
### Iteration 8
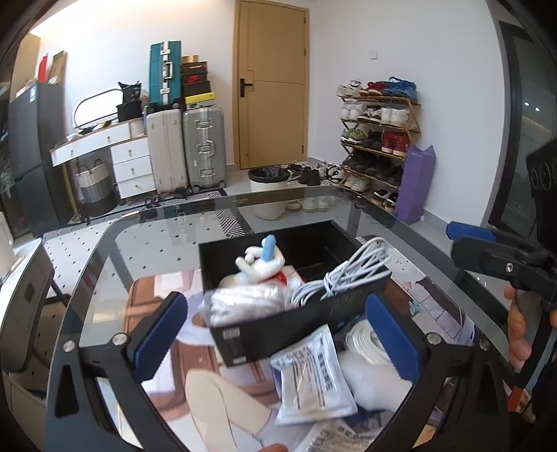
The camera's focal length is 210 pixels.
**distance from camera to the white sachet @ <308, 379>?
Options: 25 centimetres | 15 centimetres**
15 centimetres

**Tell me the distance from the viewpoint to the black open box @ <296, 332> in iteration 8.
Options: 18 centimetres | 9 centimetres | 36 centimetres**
18 centimetres


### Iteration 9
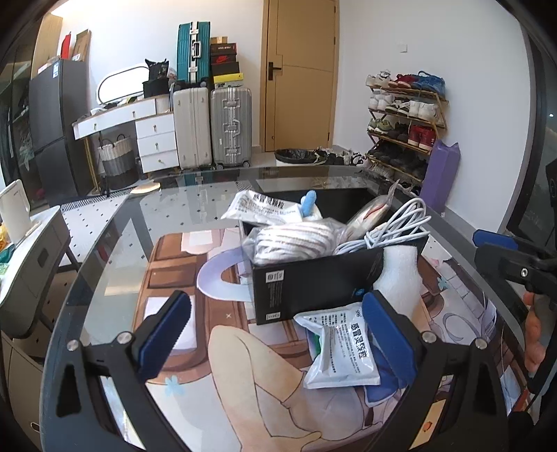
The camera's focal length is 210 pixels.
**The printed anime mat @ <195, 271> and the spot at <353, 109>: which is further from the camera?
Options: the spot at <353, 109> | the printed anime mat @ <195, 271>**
the spot at <353, 109>

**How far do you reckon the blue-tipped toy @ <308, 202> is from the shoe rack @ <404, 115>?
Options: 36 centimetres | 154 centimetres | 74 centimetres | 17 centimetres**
154 centimetres

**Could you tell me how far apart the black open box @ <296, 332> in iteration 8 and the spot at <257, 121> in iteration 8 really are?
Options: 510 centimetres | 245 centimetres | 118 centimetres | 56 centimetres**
245 centimetres

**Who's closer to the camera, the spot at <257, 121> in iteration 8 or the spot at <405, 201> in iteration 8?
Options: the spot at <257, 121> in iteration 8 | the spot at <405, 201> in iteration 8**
the spot at <405, 201> in iteration 8

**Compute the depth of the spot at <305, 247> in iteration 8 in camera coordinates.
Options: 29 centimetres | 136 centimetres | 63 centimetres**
29 centimetres

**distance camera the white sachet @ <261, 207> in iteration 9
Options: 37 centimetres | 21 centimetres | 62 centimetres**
21 centimetres

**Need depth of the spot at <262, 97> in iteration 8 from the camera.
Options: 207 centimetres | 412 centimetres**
207 centimetres

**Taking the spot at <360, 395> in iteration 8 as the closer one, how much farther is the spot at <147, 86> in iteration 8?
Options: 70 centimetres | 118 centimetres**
118 centimetres

